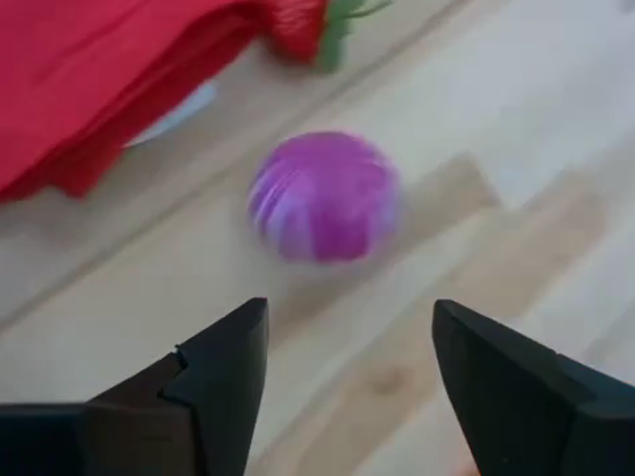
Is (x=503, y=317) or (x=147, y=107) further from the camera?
(x=503, y=317)

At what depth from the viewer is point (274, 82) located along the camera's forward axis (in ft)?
0.736

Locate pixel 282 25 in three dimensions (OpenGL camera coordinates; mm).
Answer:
(-18, 106, -214)

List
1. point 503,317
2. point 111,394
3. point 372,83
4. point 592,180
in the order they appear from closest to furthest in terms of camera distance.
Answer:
point 111,394 < point 372,83 < point 503,317 < point 592,180

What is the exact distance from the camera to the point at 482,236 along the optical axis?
11.00 inches

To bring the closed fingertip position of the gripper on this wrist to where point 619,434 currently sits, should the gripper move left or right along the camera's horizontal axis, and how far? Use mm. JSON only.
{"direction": "right", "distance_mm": 27}

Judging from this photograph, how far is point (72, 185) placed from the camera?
18.3cm

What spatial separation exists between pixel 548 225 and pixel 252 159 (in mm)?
218

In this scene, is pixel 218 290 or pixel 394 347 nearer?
pixel 218 290

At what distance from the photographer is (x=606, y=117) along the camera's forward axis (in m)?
0.336

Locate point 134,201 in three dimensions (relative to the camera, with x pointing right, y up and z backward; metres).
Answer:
(-0.084, 0.017, -0.194)

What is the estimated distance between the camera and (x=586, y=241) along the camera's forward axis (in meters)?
0.321

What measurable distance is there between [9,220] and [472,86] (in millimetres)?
269

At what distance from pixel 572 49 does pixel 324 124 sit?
22.2 cm

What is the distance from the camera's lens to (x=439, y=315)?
0.102 meters

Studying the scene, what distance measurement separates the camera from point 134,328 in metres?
0.193

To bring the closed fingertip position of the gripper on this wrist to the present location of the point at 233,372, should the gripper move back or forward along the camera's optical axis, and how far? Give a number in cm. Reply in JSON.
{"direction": "back", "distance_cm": 3.3}

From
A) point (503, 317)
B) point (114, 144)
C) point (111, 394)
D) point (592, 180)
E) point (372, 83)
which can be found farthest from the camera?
point (592, 180)

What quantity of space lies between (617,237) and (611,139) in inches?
3.04

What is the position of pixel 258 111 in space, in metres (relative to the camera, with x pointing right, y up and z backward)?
(-0.030, 0.065, -0.220)

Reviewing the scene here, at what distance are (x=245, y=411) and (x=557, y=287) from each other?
0.952 feet

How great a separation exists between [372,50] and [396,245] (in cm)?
11.4

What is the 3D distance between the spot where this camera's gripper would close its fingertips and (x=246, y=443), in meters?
0.039

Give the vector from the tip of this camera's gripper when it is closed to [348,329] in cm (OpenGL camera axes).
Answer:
(0.8, -3.1, -12.8)

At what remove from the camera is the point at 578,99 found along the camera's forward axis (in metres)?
0.324

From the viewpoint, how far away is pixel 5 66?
0.161m

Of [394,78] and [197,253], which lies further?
[394,78]
